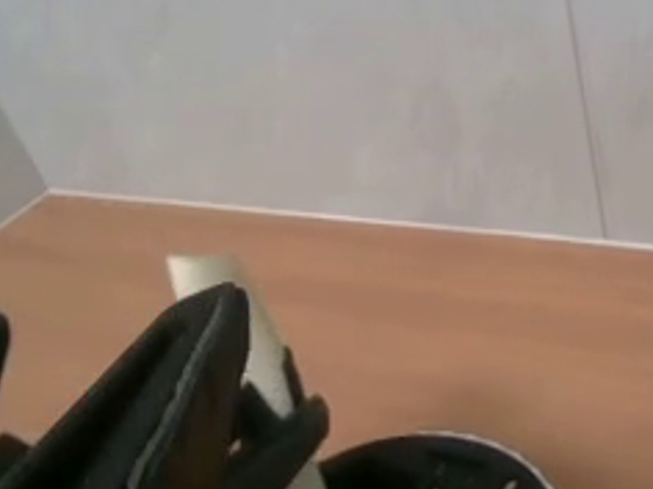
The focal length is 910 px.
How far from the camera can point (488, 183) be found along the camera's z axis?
0.89 metres

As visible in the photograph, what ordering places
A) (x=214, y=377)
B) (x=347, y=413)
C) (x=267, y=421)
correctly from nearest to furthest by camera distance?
(x=214, y=377), (x=267, y=421), (x=347, y=413)

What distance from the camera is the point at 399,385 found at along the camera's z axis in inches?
31.05

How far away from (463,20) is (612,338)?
304mm

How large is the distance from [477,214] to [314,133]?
193mm

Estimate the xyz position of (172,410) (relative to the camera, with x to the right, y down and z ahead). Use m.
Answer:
(-0.016, 0.018, 0.103)

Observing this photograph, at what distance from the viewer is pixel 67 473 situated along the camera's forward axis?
0.10 m

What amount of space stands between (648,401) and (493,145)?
30.0cm

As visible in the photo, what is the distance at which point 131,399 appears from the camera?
0.10 metres

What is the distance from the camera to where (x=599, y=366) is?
72.0 centimetres

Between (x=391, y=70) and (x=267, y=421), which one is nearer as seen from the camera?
(x=267, y=421)

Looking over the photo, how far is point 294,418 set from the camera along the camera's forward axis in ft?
1.11

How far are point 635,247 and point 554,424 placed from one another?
0.23 meters

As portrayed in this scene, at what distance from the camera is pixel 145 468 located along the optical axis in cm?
9.5

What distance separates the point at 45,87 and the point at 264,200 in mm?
309

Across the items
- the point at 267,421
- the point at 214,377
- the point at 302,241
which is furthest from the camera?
the point at 302,241

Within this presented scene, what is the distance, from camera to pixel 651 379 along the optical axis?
0.69 meters

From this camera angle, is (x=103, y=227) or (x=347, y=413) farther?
(x=103, y=227)

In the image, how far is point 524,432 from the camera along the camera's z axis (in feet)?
2.24

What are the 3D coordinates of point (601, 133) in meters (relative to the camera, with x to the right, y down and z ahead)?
(0.240, -0.099, 0.778)

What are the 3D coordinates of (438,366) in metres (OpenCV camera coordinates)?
(0.098, 0.107, 0.792)

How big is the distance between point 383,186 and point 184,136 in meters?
0.26
